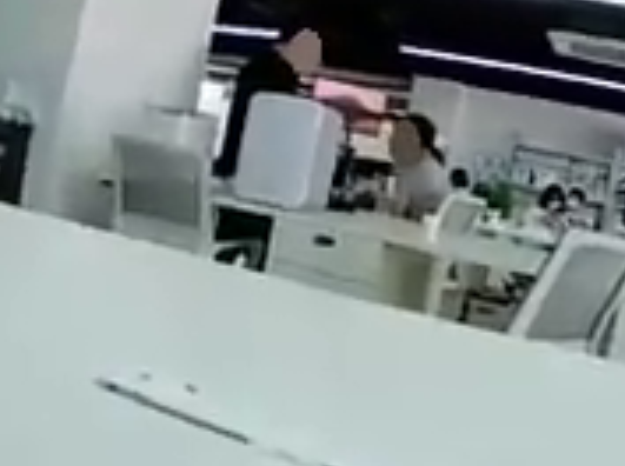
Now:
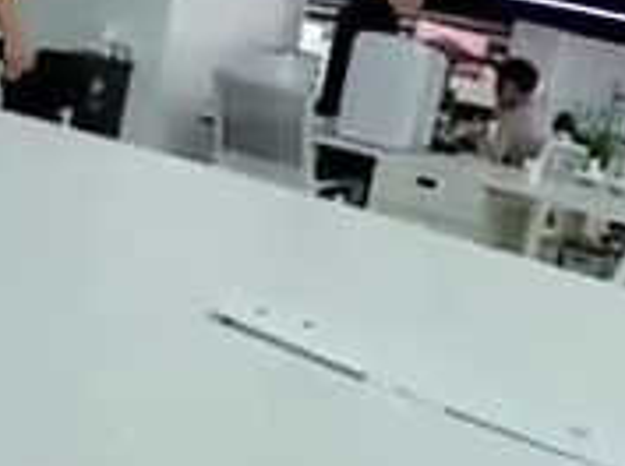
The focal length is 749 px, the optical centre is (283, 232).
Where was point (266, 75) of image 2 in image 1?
[164, 137]
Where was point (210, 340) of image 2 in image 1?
[97, 407]
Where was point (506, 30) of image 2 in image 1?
[405, 84]
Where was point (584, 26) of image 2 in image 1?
[482, 78]
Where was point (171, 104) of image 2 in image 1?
[70, 167]
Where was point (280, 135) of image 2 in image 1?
[179, 197]
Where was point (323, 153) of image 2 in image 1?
[221, 214]
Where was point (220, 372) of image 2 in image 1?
[106, 438]
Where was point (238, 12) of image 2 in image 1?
[137, 73]
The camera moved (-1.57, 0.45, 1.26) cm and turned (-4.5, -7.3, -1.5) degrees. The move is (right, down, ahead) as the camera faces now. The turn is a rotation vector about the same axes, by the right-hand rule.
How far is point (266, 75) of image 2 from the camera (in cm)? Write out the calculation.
Match in image 1: (164, 137)
Lens distortion: small
Corrected for the turn = (164, 137) rotated by (4.5, 7.3, 1.5) degrees = (263, 76)
Shift in x = 263 - 266 = -3 px, too small to triangulate
Depth by eye ~ 281.9 cm
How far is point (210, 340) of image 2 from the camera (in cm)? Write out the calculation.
Match in image 1: (97, 407)
Lens distortion: too large to triangulate
Depth by eye ~ 47.7 cm
